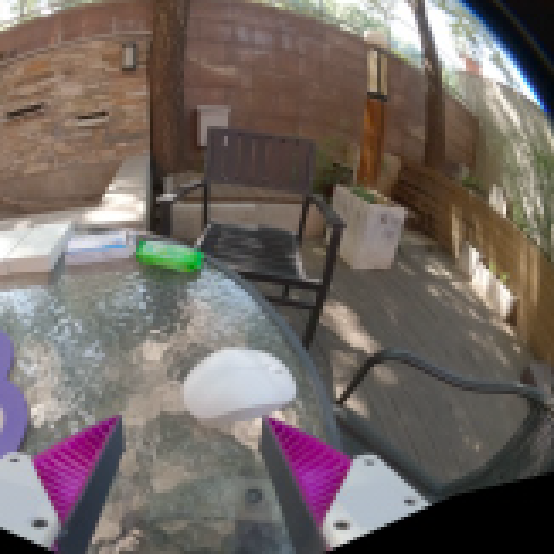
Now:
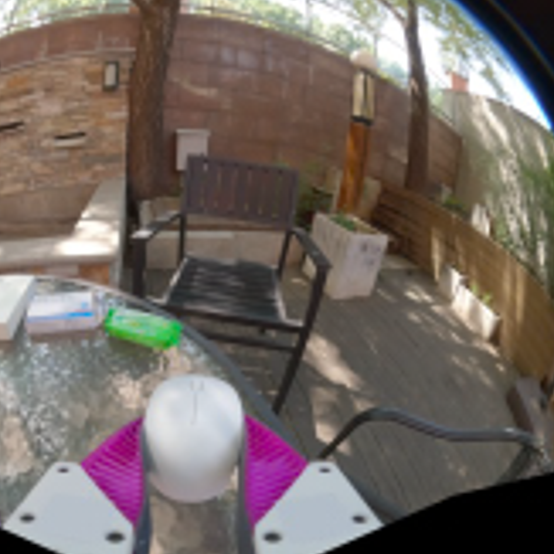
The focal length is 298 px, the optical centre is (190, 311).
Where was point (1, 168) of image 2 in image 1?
[24, 149]
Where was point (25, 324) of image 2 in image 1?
[65, 257]
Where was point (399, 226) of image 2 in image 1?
[419, 202]
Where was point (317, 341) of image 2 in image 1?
[338, 308]
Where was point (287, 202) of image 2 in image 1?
[304, 170]
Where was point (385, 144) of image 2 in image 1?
[404, 122]
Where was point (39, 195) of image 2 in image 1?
[63, 173]
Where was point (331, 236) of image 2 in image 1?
[351, 207]
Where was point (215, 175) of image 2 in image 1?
[236, 146]
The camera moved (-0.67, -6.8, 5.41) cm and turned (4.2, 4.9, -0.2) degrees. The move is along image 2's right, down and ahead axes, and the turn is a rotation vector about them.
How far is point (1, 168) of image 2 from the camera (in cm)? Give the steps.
In image 1: (24, 149)
Lens distortion: too large to triangulate
Depth by eye ≈ 231.8 cm
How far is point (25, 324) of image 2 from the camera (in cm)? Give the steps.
In image 1: (65, 257)
Lens distortion: too large to triangulate
Depth by eye ≈ 36.1 cm
